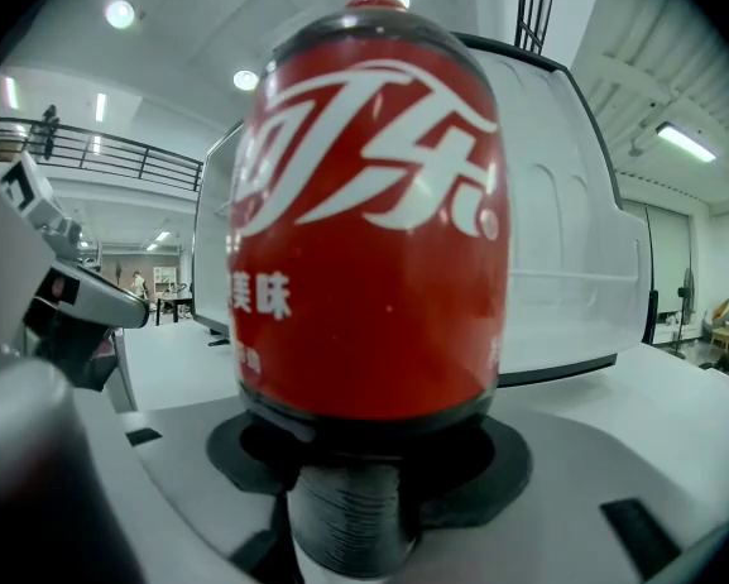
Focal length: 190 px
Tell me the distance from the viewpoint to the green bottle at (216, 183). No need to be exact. No green bottle in view, so I can't say.
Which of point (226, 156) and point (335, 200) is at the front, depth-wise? Point (335, 200) is closer to the camera.
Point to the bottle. (372, 215)
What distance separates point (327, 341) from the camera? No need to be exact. Its depth is about 6 centimetres.
